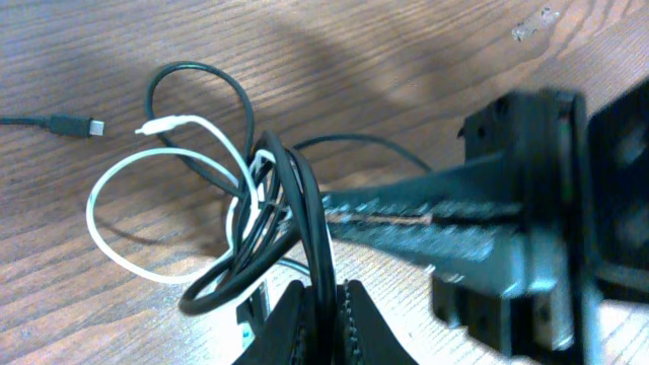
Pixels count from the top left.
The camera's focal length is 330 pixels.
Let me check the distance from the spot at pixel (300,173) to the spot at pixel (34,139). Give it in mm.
They're about 181 mm apart.
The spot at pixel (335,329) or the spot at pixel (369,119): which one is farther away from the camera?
the spot at pixel (369,119)
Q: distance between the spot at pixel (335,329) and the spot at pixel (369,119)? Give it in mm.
Best guess: 200 mm.
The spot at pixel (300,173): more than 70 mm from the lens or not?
yes
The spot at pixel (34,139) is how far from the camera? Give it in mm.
Its depth is about 185 mm.
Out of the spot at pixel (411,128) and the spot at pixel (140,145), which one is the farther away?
The spot at pixel (411,128) is the farther one.
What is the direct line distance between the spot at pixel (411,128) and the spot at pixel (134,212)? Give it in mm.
208 mm
